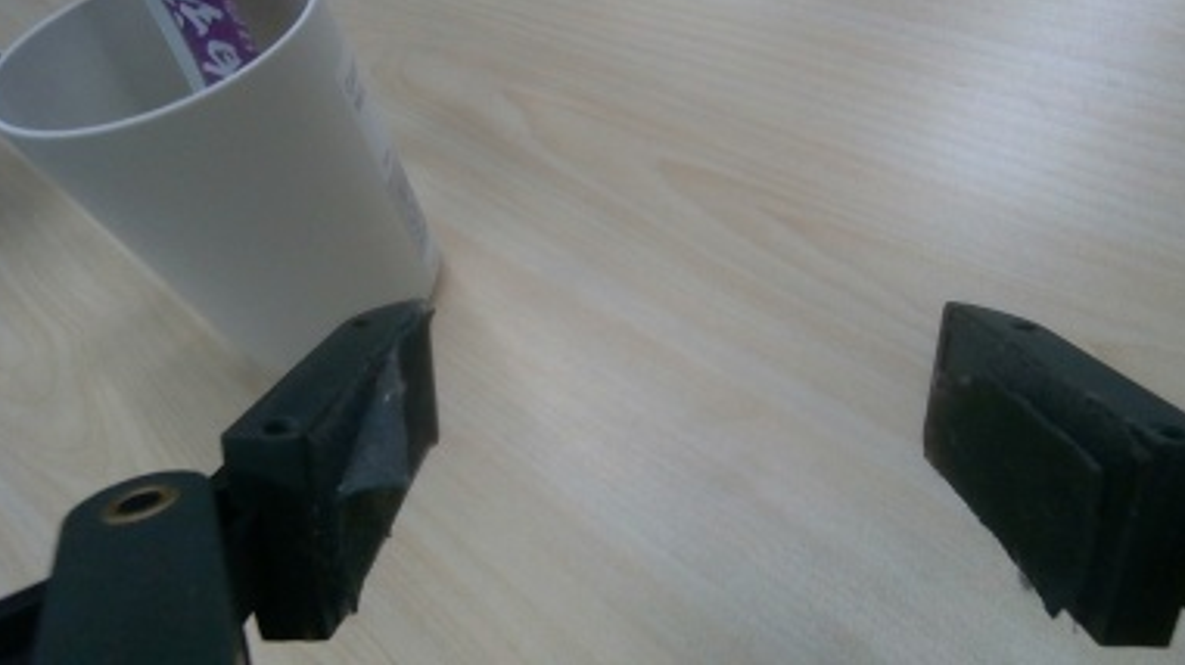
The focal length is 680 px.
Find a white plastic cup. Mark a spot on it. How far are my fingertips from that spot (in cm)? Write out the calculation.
Where the fingertips would meet: pixel (671, 331), depth: about 11.2 cm
White plastic cup: pixel (241, 178), depth: about 15.0 cm
Forward = object depth - fingertip depth = 15.0 - 11.2 = 3.8 cm
Right of the fingertips: about -9.3 cm
Down from the fingertips: about -3.2 cm
Distance = sqrt(forward^2 + right^2 + down^2) = sqrt(3.8^2 + (-9.3)^2 + (-3.2)^2) = 10.5 cm
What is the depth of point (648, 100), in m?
0.28
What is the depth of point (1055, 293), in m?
0.19
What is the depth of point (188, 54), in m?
0.16
